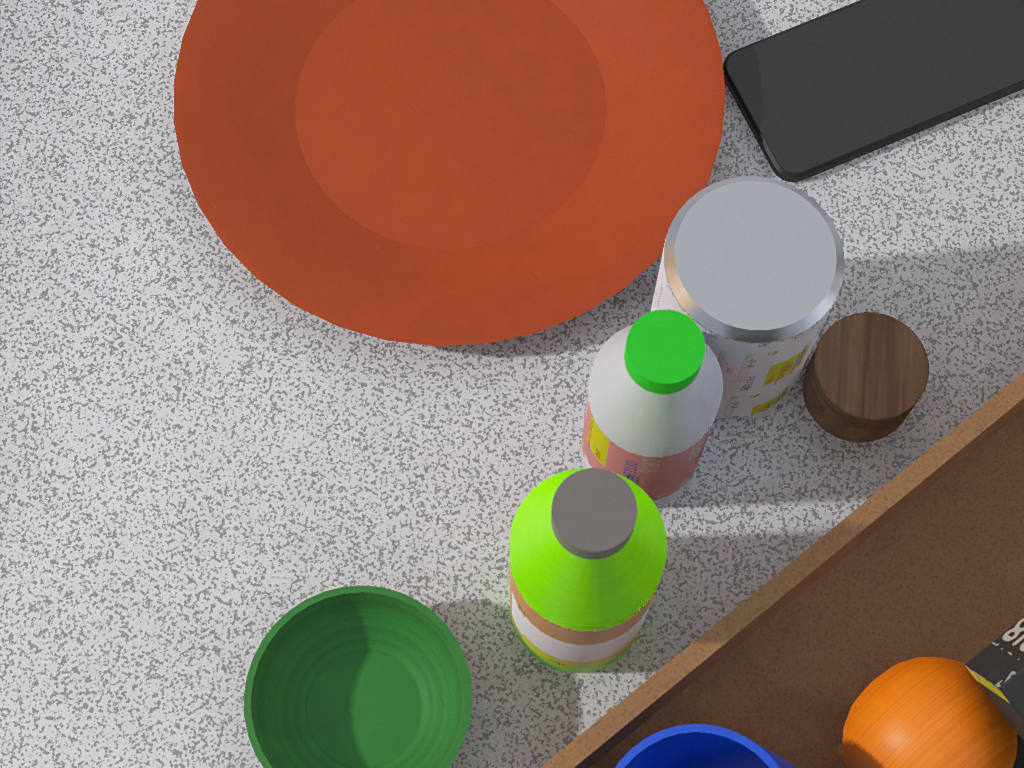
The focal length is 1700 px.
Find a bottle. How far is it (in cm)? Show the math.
Location: (584, 568)
Edge pixels: (509, 570), (662, 570)
Span in the image = 662 - 509 = 153 px
Physical span ≈ 5.7 cm
Depth = focal length * physical span / span in the image = 1700 * 5.7 / 153 = 63.3 cm
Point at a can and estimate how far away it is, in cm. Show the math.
Location: (752, 283)
Edge pixels: (662, 257), (818, 333)
Span in the image = sqrt((818 - 662)^2 + (333 - 257)^2) = 174 px
Physical span ≈ 7.1 cm
Depth = focal length * physical span / span in the image = 1700 * 7.1 / 174 = 69.4 cm
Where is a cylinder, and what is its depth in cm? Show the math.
Location: (865, 377)
Edge pixels: (836, 436), (895, 319)
Span in the image = sqrt((895 - 836)^2 + (436 - 319)^2) = 131 px
Physical span ≈ 5.9 cm
Depth = focal length * physical span / span in the image = 1700 * 5.9 / 131 = 76.6 cm
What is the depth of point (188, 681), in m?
0.749
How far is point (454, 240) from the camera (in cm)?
81.1
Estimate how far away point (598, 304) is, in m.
0.805
